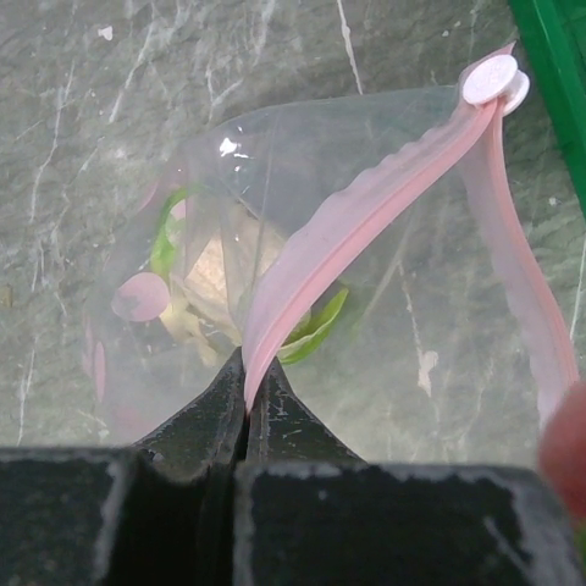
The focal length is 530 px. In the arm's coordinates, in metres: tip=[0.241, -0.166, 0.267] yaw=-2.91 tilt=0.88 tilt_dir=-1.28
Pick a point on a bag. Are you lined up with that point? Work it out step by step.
Bag: at (361, 292)
Going straight down, the gripper lands at: (296, 316)
Gap right in the image ≈ 0.050 m
Gap up in the image ≈ 0.019 m
Image right, in the arm's axes = (cos(yaw), sin(yaw)) = (cos(-2.91), sin(-2.91)) = (-0.973, -0.230)
Image up, in the arm's axes = (-sin(yaw), cos(yaw)) = (0.230, -0.973)
Move = gap right × image right + gap up × image up = 0.050 × (-0.973, -0.230) + 0.019 × (0.230, -0.973) = (-0.044, -0.030) m
Target = tip + move = (0.241, -0.166) + (-0.044, -0.030) = (0.197, -0.196) m
Distance to move = √((-0.044)² + (-0.030)²) = 0.053 m
Lined up (within 0.02 m)? 0.053 ≥ 0.02, so no
